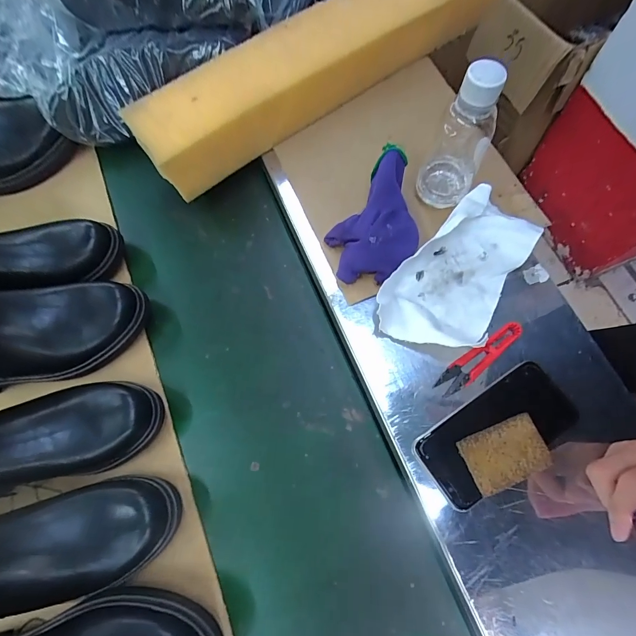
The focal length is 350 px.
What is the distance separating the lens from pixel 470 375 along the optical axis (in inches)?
12.91

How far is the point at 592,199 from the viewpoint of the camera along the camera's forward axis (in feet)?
3.296

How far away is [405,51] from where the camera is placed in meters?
0.464

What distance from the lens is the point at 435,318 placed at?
0.354m

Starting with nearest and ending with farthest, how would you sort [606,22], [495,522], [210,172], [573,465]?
[495,522]
[573,465]
[210,172]
[606,22]

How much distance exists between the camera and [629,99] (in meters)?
0.842

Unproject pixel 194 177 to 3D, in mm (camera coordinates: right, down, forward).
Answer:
(-133, -150, 402)

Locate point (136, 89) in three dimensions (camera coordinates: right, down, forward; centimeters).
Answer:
(-21.6, -27.0, 45.2)

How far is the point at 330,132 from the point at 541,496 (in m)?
0.485

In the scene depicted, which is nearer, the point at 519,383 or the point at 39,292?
the point at 519,383

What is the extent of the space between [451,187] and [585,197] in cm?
91.7

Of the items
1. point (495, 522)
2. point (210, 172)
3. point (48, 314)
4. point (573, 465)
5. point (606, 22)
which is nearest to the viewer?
point (495, 522)

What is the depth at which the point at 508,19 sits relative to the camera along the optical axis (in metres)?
0.930

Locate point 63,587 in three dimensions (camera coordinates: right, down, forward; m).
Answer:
(-0.210, 0.225, 0.282)

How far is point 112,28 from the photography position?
485 mm

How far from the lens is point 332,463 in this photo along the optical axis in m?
0.339

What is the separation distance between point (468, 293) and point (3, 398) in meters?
0.514

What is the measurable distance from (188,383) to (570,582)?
1.298ft

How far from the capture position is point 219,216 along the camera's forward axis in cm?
44.2

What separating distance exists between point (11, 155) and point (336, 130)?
16.14 inches

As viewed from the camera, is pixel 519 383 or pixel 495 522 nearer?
pixel 495 522

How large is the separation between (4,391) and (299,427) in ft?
1.061

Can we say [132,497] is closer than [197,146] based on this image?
Yes
